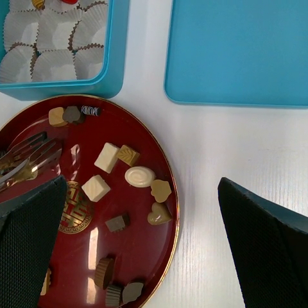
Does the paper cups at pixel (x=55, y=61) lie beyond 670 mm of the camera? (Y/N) N
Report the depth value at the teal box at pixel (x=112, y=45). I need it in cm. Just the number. 30.3
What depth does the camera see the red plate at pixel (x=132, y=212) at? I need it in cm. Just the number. 31.7
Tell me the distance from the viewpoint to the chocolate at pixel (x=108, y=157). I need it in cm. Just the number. 31.9
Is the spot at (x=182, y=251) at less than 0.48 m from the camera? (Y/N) Y
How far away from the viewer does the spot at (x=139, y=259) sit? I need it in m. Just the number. 0.308
